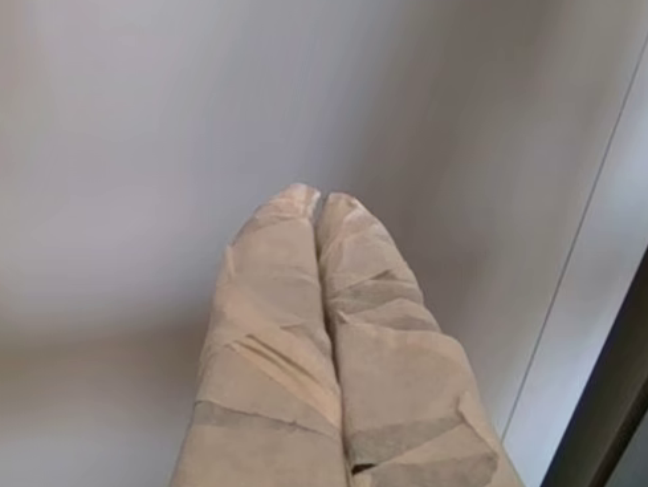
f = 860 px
1. What depth does the camera see point x=282, y=72 at? Answer in millimeters. No need to be exact. Leave out the unit.
424
2. What's farther from the viewpoint: point x=225, y=203 or point x=239, y=13?
point x=225, y=203
3. Length of the straight line joining point x=551, y=376 and point x=282, y=72? Answer in millimeters. No need to be exact. Leave out the unit.
420
4. Can you measure point x=225, y=203 to point x=239, y=13? Answer in millimeters. No need to be exact. Leave out the unit.
113
5. how far away is point x=391, y=4 from the camera in this shot
Answer in millimeters. No need to be exact. Leave out the unit.
425
6. What's the camera-distance offset of point x=551, y=376 beyond point x=207, y=5? Answer in millimeters. No need to be exact. Leave out the unit.
350
7. depth from camera for point x=628, y=125
Answer in millimeters. No need to be exact. Leave out the unit.
551
